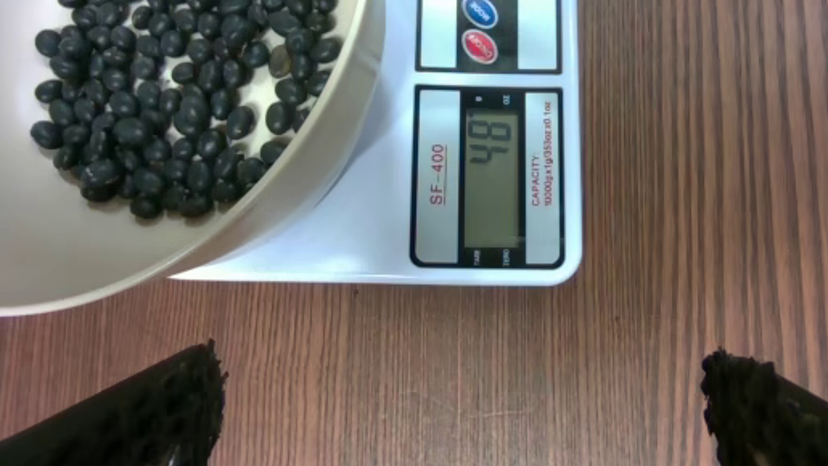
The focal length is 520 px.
lateral gap from the jaws to the scale located at (449, 209) = Left: 10 mm.
the bowl located at (55, 249) lateral side vs the fingertips = Left.
in-plane offset from the tool axis to the display located at (492, 122) = Right: 6 mm and up: 10 mm.
